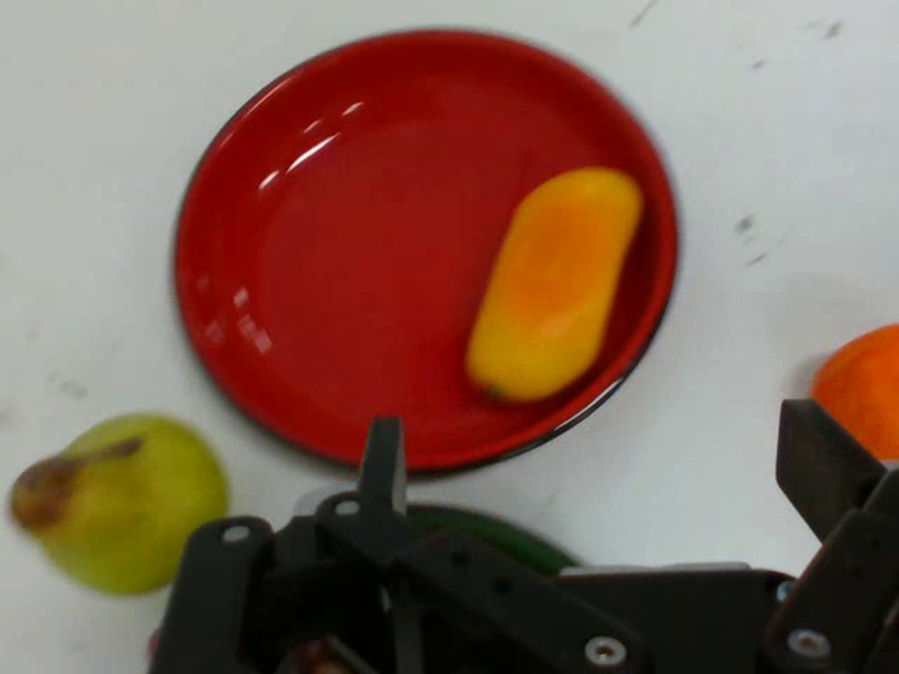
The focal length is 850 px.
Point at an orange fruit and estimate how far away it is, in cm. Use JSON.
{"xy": [863, 388], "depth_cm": 34.9}
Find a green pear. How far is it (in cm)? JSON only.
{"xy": [120, 497], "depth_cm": 34.6}
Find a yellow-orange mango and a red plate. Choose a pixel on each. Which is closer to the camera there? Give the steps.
Yellow-orange mango: at (555, 280), depth ≈ 36.7 cm
Red plate: at (337, 268), depth ≈ 43.5 cm
Compare the depths: 36.7 < 43.5
Answer: yellow-orange mango
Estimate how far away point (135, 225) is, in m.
0.473
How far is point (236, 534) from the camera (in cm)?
12.9
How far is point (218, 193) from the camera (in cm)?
42.3
